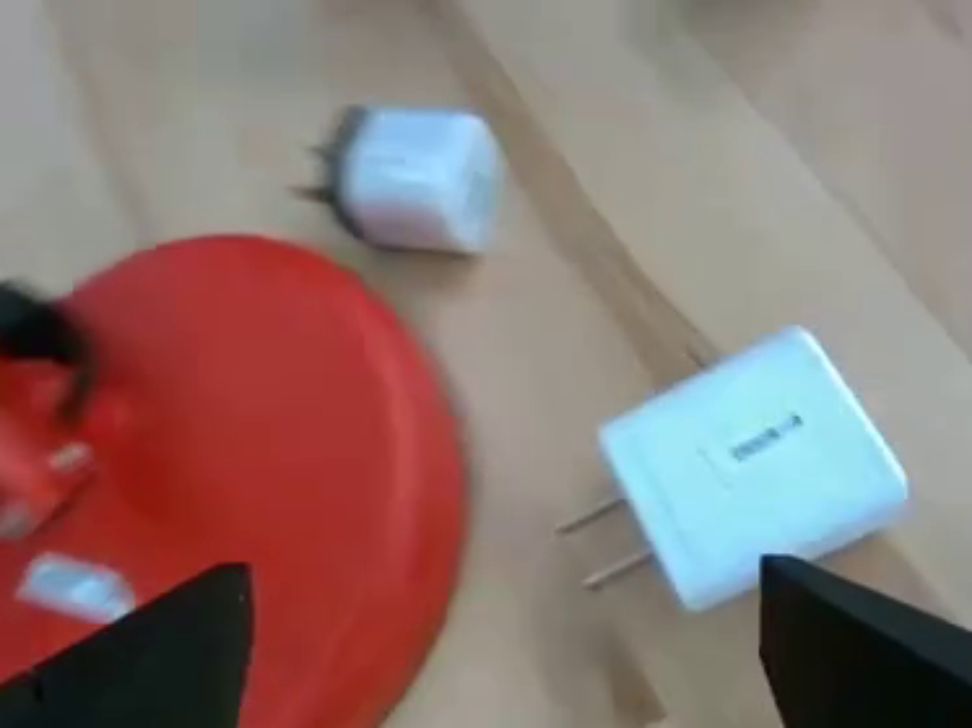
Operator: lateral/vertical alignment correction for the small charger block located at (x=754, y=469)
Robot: right 4.7 cm, then up 0.0 cm
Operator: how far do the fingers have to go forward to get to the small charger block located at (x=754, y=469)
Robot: 4.9 cm
